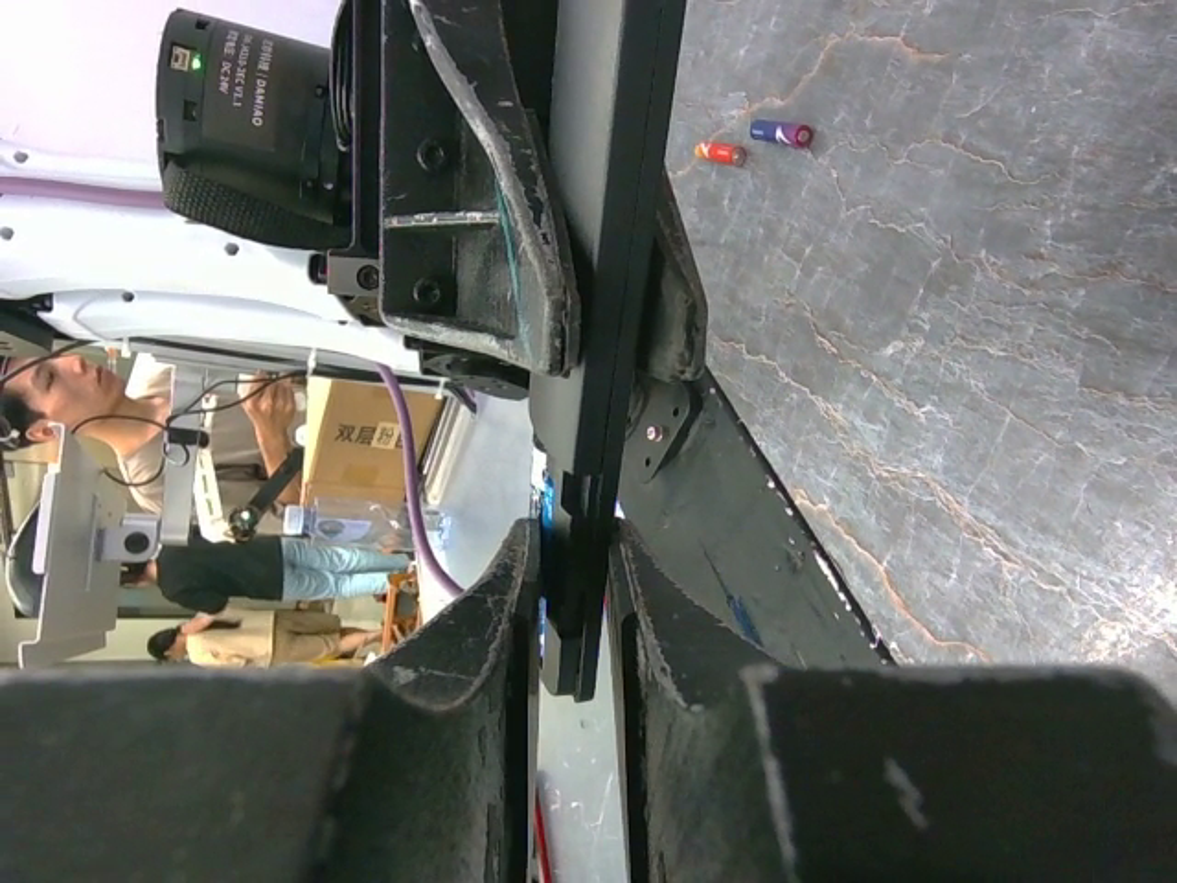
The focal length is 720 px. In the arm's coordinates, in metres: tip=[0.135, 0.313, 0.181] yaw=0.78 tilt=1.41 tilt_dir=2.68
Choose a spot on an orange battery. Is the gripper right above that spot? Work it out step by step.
Orange battery: pixel (729, 155)
Where the gripper would land: (1067, 575)
Offset right in the image ≈ -0.129 m
Offset up in the image ≈ 0.255 m
Image right, in the arm's axes = (cos(yaw), sin(yaw)) = (cos(0.78), sin(0.78)) = (0.711, 0.703)
Image up, in the arm's axes = (-sin(yaw), cos(yaw)) = (-0.703, 0.711)
Move = offset right * image right + offset up * image up = -0.129 * (0.711, 0.703) + 0.255 * (-0.703, 0.711) = (-0.271, 0.091) m
New position = tip + move = (0.135, 0.313) + (-0.271, 0.091) = (-0.136, 0.404) m
Distance to move = sqrt((-0.271)^2 + 0.091^2) = 0.286 m
Lined up (within 0.02 m)? 0.286 >= 0.02, so no
